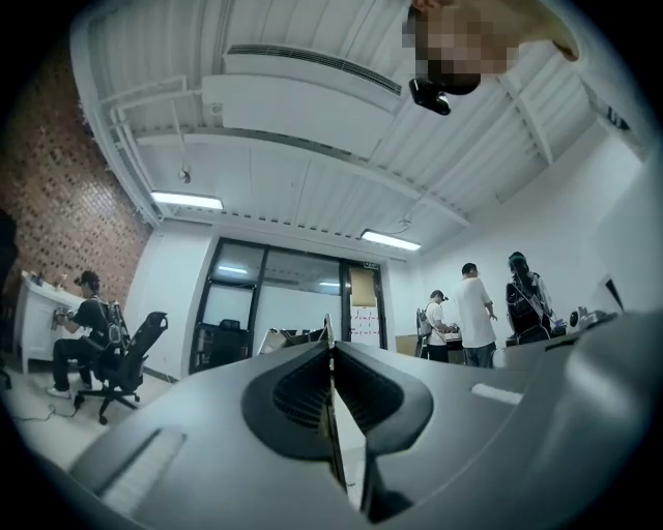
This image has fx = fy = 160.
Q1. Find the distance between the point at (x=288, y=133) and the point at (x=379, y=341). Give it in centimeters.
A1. approximately 363.9 centimeters

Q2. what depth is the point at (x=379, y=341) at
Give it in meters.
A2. approximately 2.990 meters

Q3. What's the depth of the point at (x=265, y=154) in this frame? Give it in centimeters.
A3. approximately 161.5 centimeters

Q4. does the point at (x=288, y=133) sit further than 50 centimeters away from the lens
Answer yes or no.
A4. yes

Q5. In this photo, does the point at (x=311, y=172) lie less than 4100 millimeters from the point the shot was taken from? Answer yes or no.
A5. yes

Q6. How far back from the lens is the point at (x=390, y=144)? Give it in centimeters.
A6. approximately 148.7 centimeters

